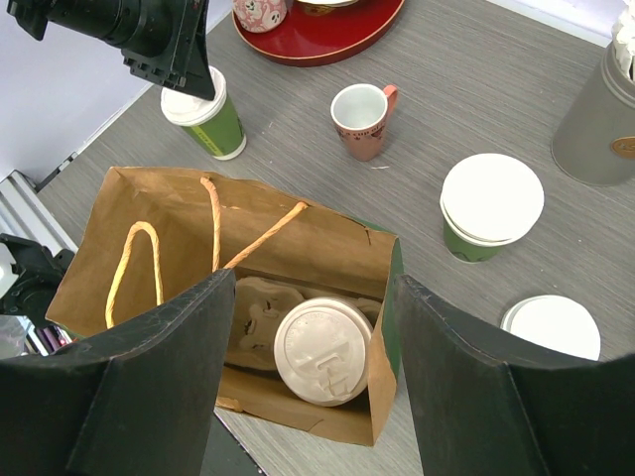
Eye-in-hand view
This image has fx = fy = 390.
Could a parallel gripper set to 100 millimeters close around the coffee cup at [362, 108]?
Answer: Yes.
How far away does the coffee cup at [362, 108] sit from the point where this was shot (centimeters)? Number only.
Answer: 50
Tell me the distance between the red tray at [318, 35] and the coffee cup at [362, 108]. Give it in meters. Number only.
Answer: 0.22
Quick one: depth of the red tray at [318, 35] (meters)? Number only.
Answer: 0.64
